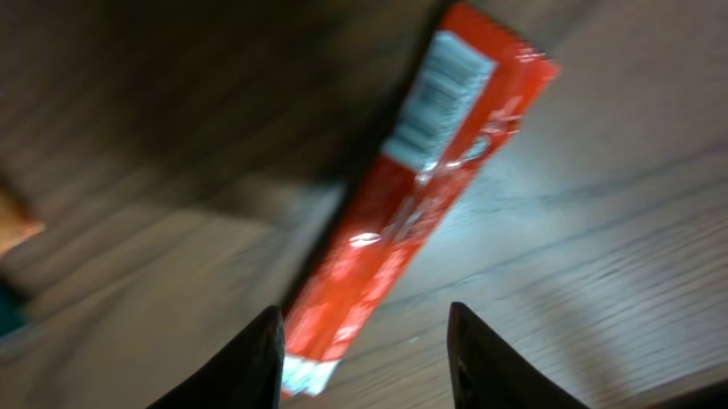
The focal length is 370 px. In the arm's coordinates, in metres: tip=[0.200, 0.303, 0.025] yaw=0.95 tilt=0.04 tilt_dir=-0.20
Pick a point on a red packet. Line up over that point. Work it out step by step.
Red packet: at (484, 75)
Where the gripper would land: (359, 275)
Gap right in the picture ~ 0.030 m
Gap up in the picture ~ 0.061 m
Picture right, in the arm's axes = (cos(yaw), sin(yaw)) = (cos(0.95), sin(0.95)) = (0.582, 0.813)
Picture up, in the arm's axes = (-sin(yaw), cos(yaw)) = (-0.813, 0.582)
Move = gap right * picture right + gap up * picture up = 0.030 * (0.582, 0.813) + 0.061 * (-0.813, 0.582) = (-0.032, 0.060) m
New position = tip + move = (0.200, 0.303) + (-0.032, 0.060) = (0.168, 0.363) m
Distance to move = sqrt((-0.032)**2 + 0.060**2) = 0.068 m
Already lined up (within 0.02 m)? 0.068 >= 0.02, so no
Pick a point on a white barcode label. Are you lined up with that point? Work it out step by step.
White barcode label: at (456, 69)
Where the gripper would land: (359, 275)
Gap right in the picture ~ 0.023 m
Gap up in the picture ~ 0.062 m
Picture right, in the arm's axes = (cos(yaw), sin(yaw)) = (cos(0.95), sin(0.95)) = (0.582, 0.813)
Picture up, in the arm's axes = (-sin(yaw), cos(yaw)) = (-0.813, 0.582)
Move = gap right * picture right + gap up * picture up = 0.023 * (0.582, 0.813) + 0.062 * (-0.813, 0.582) = (-0.037, 0.055) m
New position = tip + move = (0.200, 0.303) + (-0.037, 0.055) = (0.163, 0.358) m
Distance to move = sqrt((-0.037)**2 + 0.055**2) = 0.066 m
Lined up (within 0.02 m)? 0.066 >= 0.02, so no
